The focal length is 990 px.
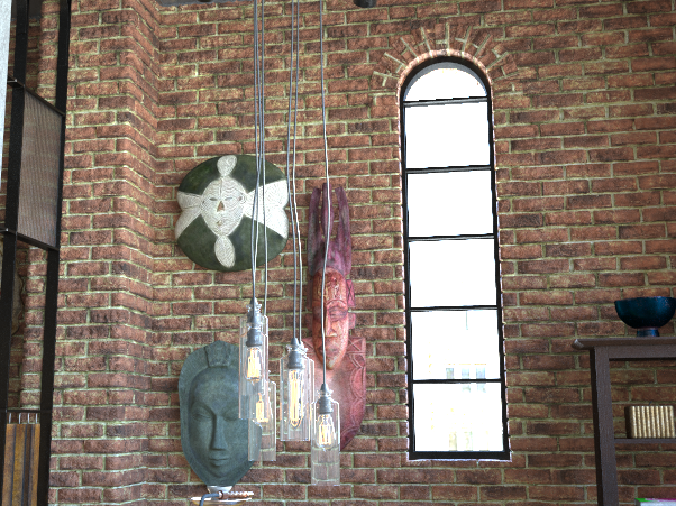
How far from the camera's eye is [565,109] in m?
4.27

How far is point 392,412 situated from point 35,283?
1.59 meters

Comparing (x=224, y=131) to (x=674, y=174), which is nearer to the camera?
(x=674, y=174)

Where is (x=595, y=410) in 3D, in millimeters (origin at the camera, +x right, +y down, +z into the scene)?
(1004, 610, 3942)

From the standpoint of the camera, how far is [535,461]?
405 cm

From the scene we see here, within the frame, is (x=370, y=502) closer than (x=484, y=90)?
Yes

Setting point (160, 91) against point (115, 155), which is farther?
point (160, 91)

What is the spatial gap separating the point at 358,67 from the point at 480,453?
69.2 inches

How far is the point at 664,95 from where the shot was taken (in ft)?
13.8

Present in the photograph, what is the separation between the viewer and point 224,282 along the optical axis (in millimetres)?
4367

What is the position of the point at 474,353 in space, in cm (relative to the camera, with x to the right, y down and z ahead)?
(58, 43, 428)

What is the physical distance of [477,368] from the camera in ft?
14.0

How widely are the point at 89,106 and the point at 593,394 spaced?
2.40m

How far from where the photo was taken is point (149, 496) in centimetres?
426

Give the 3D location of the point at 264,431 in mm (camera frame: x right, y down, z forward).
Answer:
(-205, 497, 2783)

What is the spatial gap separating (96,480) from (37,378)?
1.59 ft

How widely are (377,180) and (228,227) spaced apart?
0.68 metres

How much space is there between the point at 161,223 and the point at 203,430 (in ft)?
3.12

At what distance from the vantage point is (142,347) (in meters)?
4.25

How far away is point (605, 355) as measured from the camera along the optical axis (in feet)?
12.3

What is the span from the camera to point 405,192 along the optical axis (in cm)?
440
